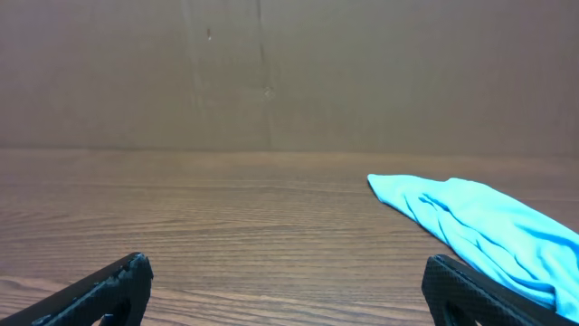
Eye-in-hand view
[request] Distance from the jaw tips to the light blue garment at pixel <513, 244> along the approach axis?
[reply] 19.4 cm.
[request] Which way to the light blue garment at pixel <513, 244> from the tool tip, left or right?
[reply] Right.
